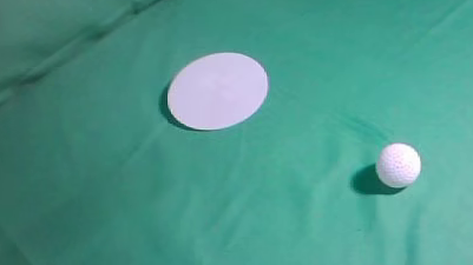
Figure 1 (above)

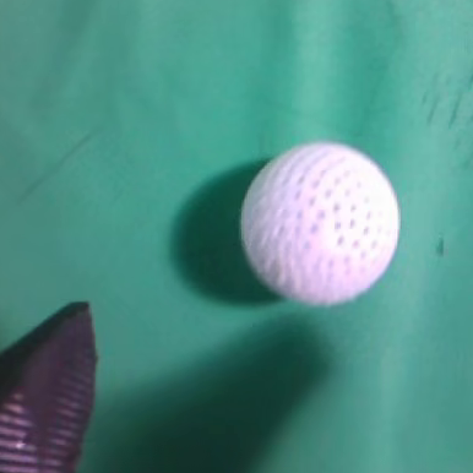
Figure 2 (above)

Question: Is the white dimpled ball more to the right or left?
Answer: right

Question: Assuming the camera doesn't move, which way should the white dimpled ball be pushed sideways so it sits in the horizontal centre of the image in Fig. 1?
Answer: left

